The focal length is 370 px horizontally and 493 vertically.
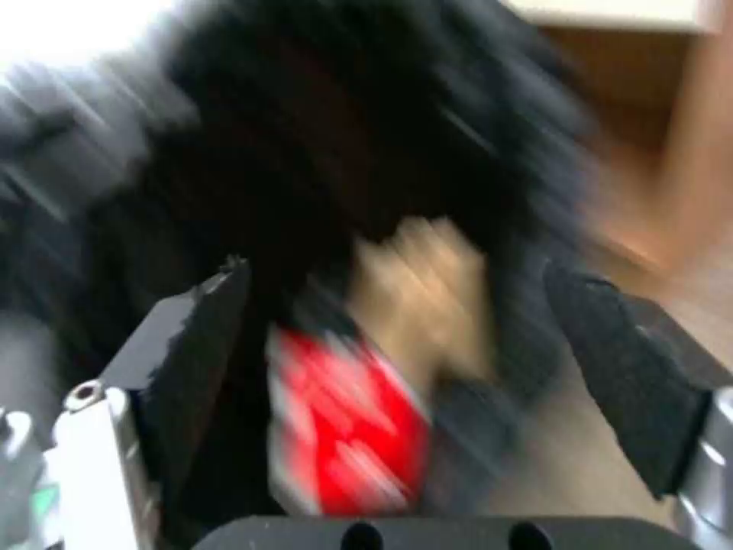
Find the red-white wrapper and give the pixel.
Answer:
[343, 428]

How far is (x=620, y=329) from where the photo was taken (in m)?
0.091

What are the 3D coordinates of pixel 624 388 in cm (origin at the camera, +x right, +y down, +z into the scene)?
(6.3, 2.0, 9.0)

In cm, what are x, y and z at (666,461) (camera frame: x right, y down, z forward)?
(6.4, 2.9, 7.9)

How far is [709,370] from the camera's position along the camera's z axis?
0.244 ft

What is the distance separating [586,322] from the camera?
10.4cm

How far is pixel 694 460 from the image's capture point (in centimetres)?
7.3

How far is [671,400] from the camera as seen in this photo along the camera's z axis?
0.250 ft

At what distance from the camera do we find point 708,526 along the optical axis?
0.232ft

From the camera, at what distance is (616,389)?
93 millimetres

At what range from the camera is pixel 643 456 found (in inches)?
3.35
